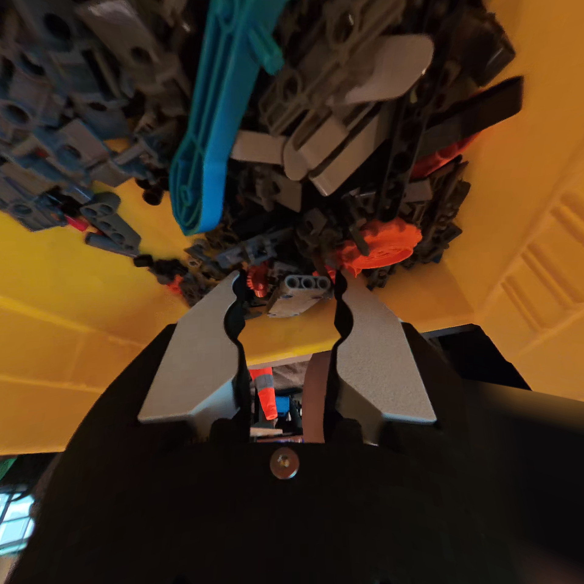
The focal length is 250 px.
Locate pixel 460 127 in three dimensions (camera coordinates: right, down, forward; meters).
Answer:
(0.051, -0.050, 0.075)

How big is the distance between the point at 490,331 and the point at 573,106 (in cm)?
11.4

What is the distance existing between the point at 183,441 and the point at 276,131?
3.47 inches

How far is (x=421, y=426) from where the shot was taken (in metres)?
0.060

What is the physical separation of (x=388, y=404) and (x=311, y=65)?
8.8 cm

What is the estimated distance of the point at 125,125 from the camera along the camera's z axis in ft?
0.265

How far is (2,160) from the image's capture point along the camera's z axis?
83 millimetres

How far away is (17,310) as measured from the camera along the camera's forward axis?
0.325 feet

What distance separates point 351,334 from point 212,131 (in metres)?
0.076

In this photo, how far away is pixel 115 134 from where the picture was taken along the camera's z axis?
8.4 cm

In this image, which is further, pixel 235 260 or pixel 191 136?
pixel 235 260

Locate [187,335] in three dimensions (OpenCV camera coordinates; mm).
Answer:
(-37, 16, 87)

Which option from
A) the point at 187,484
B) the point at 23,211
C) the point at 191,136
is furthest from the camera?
the point at 23,211

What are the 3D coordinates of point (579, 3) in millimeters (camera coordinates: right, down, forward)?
(62, -62, 53)

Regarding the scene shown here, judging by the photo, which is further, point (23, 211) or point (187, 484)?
point (23, 211)

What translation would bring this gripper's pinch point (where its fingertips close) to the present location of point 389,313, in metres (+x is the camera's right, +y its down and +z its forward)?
(0.039, 0.023, -0.056)

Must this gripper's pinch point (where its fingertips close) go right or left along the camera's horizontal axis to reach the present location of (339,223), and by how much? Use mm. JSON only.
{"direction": "right", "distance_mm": 21}

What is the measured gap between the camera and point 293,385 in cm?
374.8

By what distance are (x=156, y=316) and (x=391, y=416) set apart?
151 mm

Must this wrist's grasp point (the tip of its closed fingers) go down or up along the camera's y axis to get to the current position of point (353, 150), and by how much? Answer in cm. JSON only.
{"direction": "up", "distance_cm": 3.0}

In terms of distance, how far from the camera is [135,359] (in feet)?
0.256

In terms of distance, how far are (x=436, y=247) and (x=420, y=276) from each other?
28mm

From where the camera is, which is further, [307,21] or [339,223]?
[339,223]

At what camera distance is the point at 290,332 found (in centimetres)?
18.4

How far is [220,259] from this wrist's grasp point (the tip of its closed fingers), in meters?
0.049

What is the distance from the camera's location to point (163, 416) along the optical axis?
62 mm

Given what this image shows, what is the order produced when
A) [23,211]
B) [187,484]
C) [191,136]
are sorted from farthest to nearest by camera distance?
[23,211] → [191,136] → [187,484]
